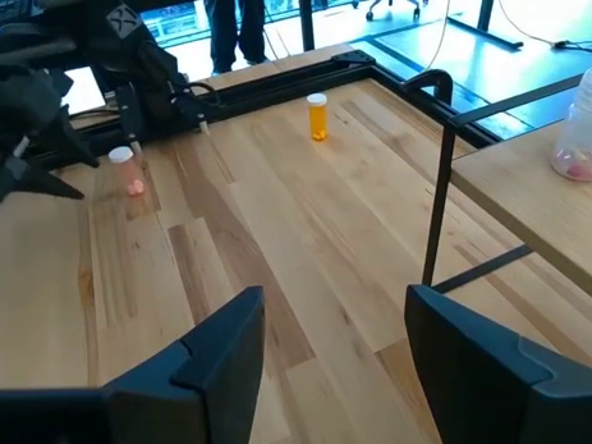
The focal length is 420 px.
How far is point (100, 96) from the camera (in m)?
0.754
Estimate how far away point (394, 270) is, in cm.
40.6
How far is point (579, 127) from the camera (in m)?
0.237
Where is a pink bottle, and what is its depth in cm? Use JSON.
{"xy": [122, 158], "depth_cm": 50.4}
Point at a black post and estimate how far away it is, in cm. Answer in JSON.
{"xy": [307, 21], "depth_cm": 260.9}
